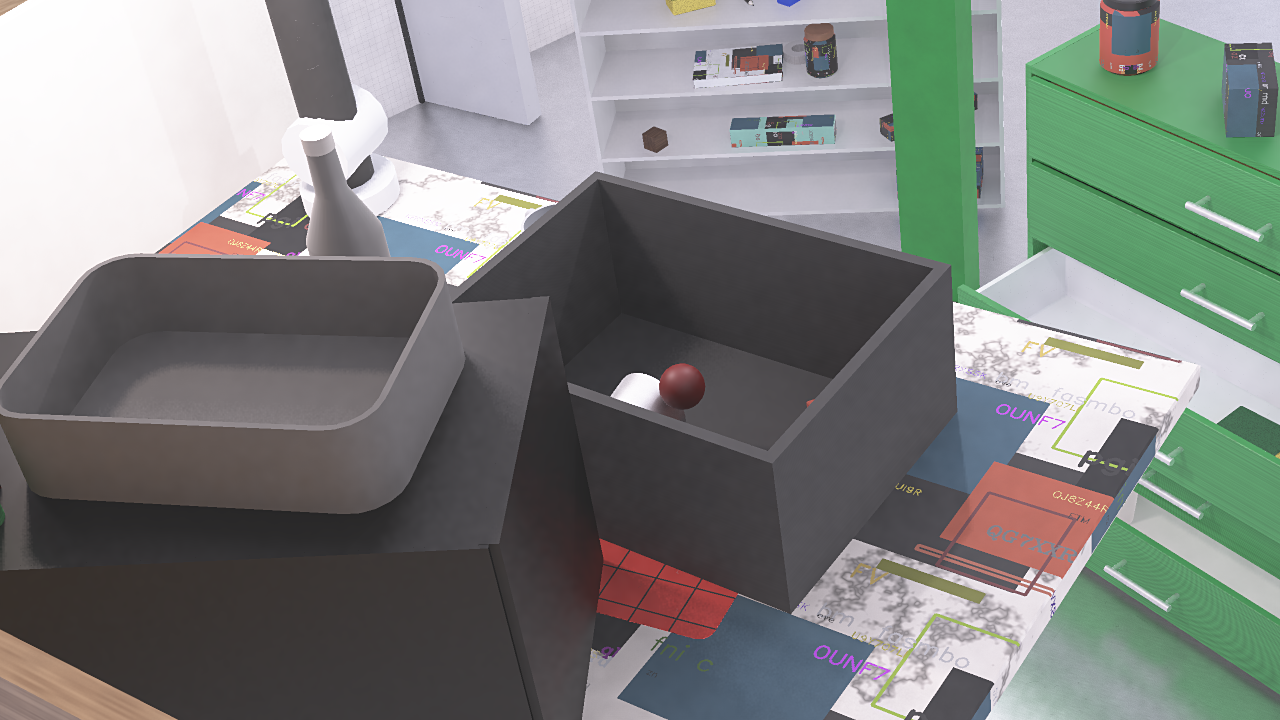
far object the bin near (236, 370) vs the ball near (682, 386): ball
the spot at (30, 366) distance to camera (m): 1.4
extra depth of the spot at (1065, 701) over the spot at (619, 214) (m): 0.8
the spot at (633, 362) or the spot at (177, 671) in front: spot at (177, 671)
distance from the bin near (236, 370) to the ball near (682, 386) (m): 0.4
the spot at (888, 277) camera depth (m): 1.7
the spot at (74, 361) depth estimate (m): 1.4
